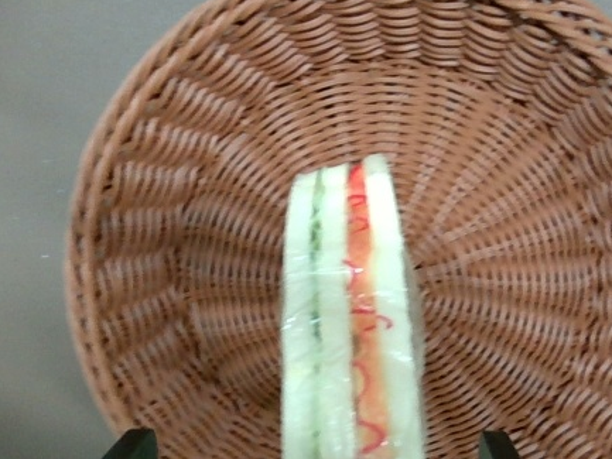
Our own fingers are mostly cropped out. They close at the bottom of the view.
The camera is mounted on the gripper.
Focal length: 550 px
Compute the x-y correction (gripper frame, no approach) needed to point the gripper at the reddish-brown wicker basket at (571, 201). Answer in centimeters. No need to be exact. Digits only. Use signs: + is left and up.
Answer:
[-12, 6]
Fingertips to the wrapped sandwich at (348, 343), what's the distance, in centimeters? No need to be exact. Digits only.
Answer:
5
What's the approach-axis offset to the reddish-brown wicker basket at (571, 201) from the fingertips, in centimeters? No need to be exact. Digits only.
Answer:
12
